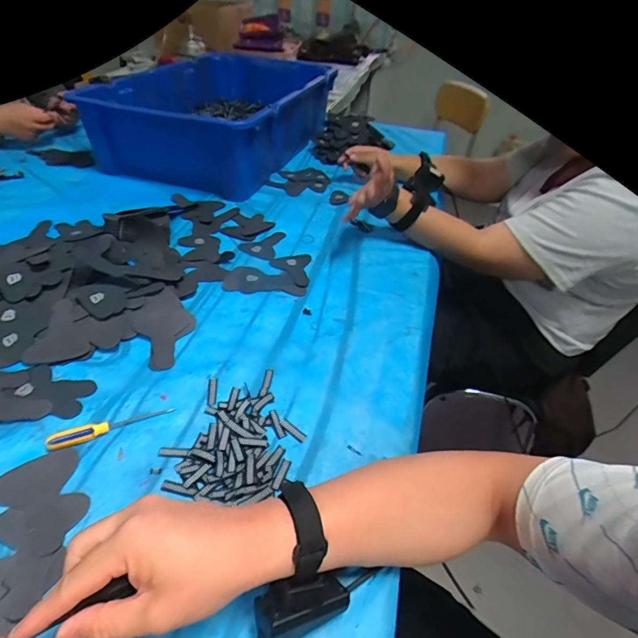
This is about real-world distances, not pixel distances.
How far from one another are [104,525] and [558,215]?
68.2 cm

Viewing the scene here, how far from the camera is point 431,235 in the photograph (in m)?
0.760

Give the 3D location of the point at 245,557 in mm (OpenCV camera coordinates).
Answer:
(-51, 165, 279)

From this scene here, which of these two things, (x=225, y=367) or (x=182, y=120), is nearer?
(x=225, y=367)

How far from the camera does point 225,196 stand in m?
0.924

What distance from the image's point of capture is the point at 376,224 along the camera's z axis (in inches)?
30.19

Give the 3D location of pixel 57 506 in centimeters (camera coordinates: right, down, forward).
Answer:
(-24.8, 17.8, 38.3)

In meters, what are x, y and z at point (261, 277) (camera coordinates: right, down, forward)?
(-0.095, -0.069, 0.665)

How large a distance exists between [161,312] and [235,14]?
1825mm

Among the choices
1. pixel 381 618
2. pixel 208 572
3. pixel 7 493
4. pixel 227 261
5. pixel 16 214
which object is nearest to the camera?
pixel 208 572

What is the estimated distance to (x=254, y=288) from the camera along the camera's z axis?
64.2 centimetres

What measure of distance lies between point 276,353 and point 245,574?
11.40 inches

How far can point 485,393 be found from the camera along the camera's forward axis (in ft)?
2.887

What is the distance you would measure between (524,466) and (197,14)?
2191mm

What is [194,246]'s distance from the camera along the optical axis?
28.72 inches

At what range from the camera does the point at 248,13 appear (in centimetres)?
178.6

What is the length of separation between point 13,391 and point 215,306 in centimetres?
26.3

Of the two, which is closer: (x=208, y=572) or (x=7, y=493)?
(x=208, y=572)

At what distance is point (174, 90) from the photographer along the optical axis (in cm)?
113.5

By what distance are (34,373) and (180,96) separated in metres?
0.971

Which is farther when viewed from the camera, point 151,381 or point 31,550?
point 151,381

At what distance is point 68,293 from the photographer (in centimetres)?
57.1

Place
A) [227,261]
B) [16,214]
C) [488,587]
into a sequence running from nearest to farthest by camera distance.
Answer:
[227,261]
[16,214]
[488,587]
